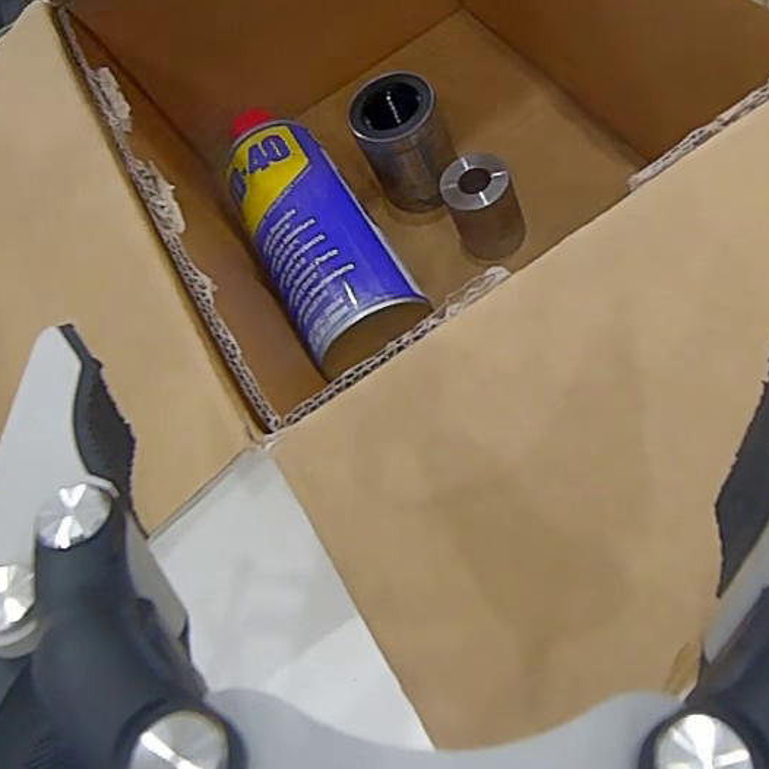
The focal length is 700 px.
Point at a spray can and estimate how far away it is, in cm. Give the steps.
Pixel: (344, 290)
Opposite edges: (263, 264), (358, 200)
Apparent size = √((358 - 263)² + (264 - 200)²) = 115 px
Actual size ≈ 5.9 cm
Distance = focal length × actual size / apparent size = 700 × 5.9 / 115 = 35.9 cm
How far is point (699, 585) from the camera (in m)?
0.18
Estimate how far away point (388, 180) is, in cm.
40.4
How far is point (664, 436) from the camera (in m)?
0.19
